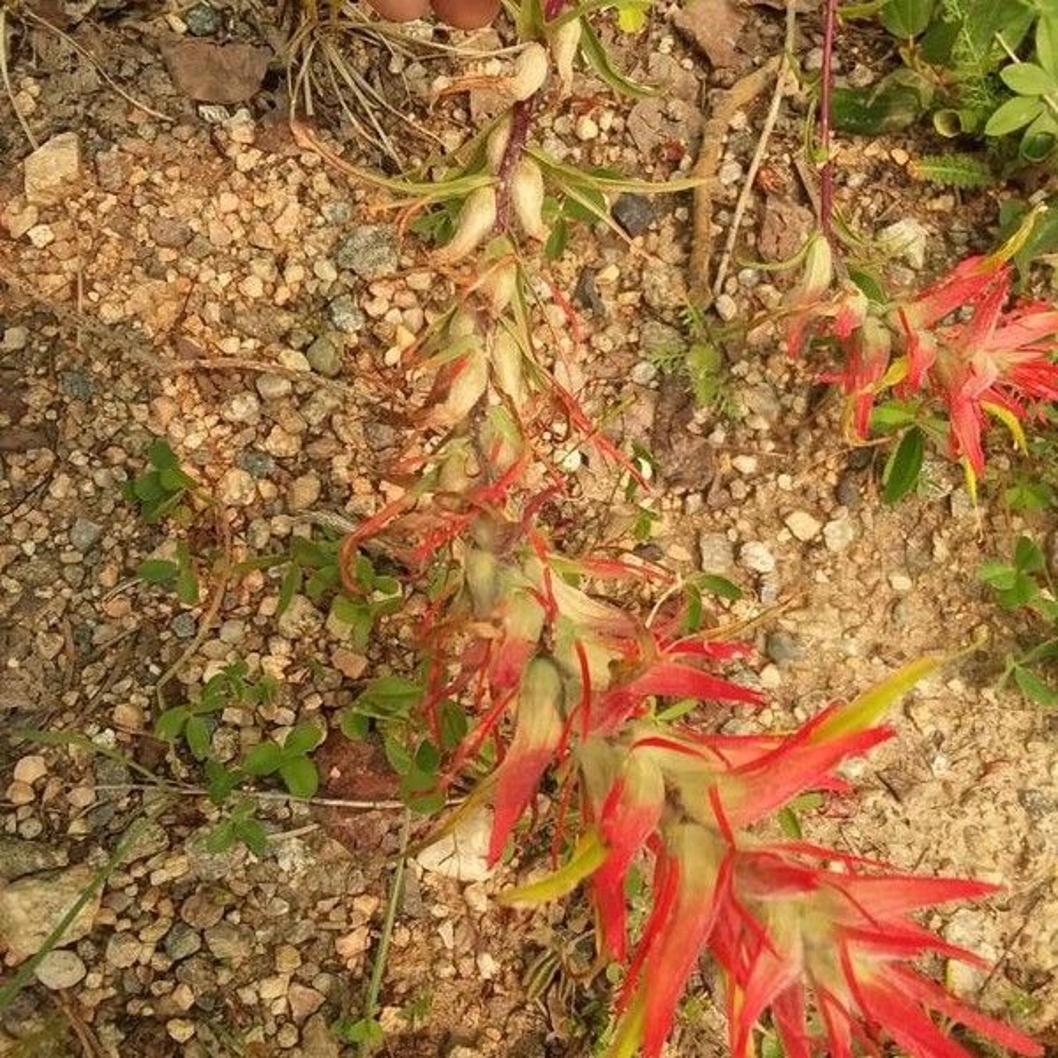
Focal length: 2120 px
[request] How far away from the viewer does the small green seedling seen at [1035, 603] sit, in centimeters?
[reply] about 52.2 cm
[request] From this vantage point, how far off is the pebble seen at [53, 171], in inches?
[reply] about 20.2 in
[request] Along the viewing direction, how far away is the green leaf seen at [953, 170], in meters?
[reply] about 0.555 m
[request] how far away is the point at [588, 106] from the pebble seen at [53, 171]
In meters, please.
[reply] about 0.138 m
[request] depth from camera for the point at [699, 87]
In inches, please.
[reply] about 22.2 in
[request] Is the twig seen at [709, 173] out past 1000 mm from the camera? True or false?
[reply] false
